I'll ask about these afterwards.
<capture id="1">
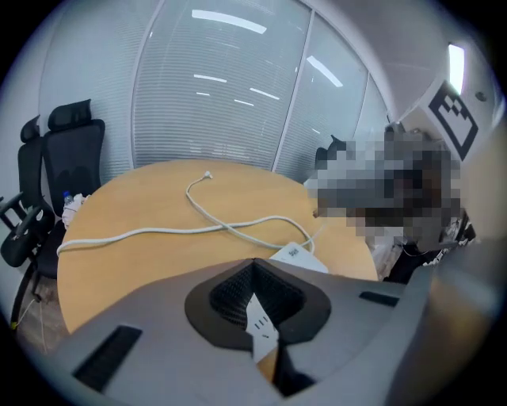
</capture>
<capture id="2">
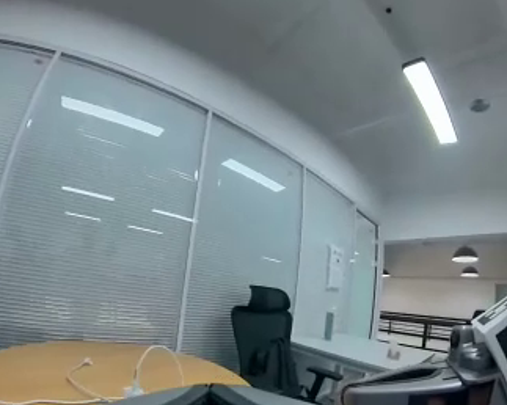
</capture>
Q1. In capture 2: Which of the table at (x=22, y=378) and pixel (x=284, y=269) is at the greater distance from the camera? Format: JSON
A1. {"value": "pixel (x=284, y=269)"}

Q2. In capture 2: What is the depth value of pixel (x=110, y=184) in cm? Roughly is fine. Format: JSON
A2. {"value_cm": 118}

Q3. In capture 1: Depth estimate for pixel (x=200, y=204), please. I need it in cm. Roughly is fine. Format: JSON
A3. {"value_cm": 32}

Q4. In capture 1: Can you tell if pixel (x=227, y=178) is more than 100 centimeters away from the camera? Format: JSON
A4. {"value": false}

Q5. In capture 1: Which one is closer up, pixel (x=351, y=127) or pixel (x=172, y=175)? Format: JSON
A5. {"value": "pixel (x=172, y=175)"}

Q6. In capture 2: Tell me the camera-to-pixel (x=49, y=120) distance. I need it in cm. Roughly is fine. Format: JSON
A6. {"value_cm": 103}

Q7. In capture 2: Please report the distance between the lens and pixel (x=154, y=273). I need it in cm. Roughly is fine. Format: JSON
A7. {"value_cm": 121}

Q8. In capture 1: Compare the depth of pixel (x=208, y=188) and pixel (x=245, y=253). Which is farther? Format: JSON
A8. {"value": "pixel (x=208, y=188)"}

